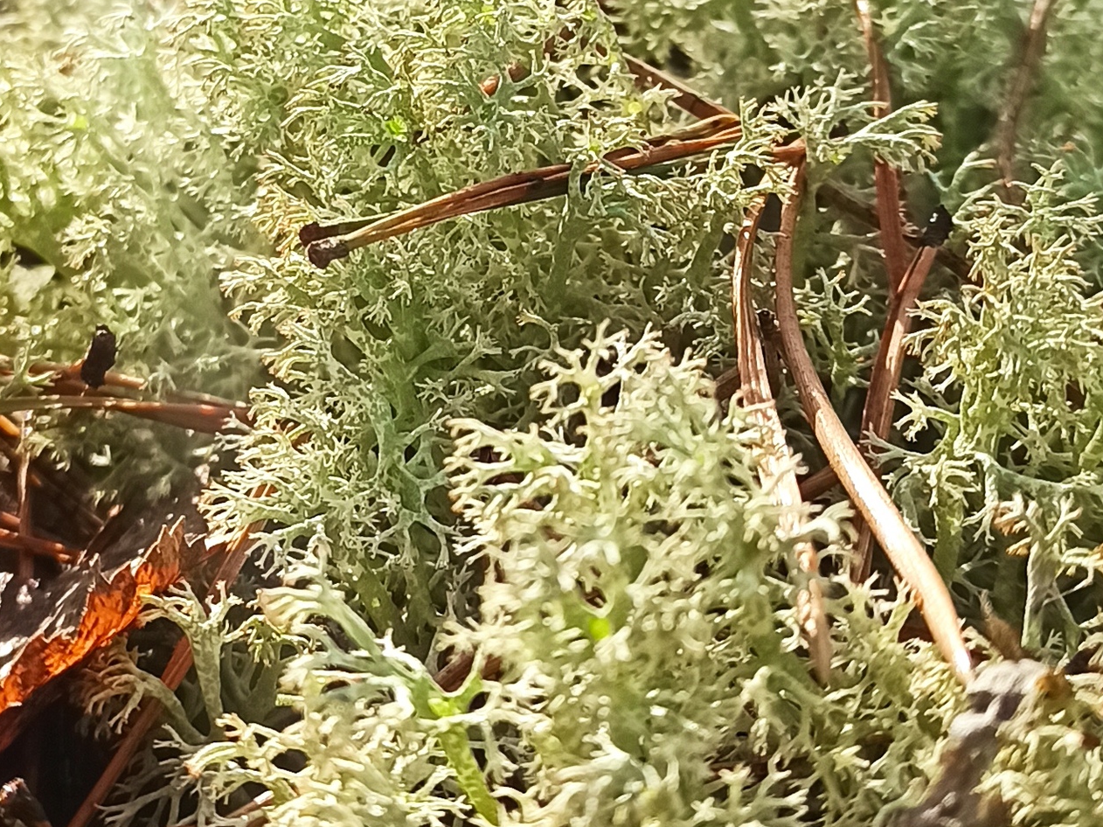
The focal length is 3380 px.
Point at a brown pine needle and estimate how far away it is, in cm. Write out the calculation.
Pixel: (860, 466)
Endpoints: (794, 176), (957, 679)
Apparent size = sqrt((957 - 794)**2 + (679 - 176)**2) = 529 px
Real size ~ 3.7 cm
Distance = focal length * real size / apparent size = 3380 * 3.7 / 529 = 23.6 cm
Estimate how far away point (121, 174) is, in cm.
27.3
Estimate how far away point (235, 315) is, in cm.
26.1
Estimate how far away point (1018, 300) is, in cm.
24.3
